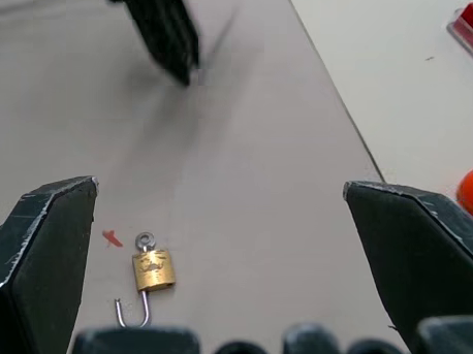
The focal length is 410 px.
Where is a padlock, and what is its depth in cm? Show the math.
Pixel: (153, 265)
Edge pixels: (150, 251), (157, 289)
Size in the image = sqrt((157 - 150)^2 + (289 - 251)^2) = 39 px
Real size ≈ 2.4 cm
Depth = focal length * real size / size in the image = 410 * 2.4 / 39 = 25.2 cm
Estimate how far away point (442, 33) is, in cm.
45.4
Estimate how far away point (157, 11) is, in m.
0.271
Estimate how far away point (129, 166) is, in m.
0.295
